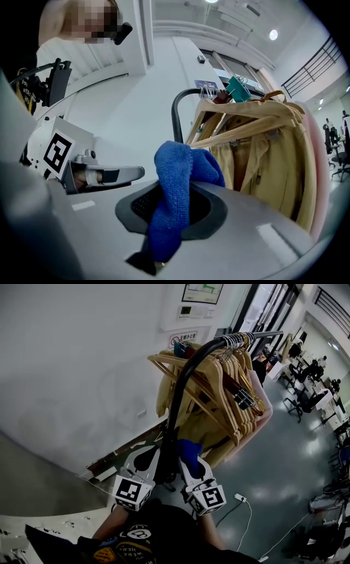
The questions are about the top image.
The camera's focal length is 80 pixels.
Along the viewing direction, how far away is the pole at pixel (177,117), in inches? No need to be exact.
10 inches.
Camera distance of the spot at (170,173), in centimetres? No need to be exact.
8 centimetres.
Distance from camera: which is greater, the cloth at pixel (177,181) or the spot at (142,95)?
The spot at (142,95).
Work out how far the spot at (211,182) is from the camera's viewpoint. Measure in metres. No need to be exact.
0.09 metres.
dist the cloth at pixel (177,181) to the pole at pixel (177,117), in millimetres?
197 millimetres.
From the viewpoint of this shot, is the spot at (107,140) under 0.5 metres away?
No.
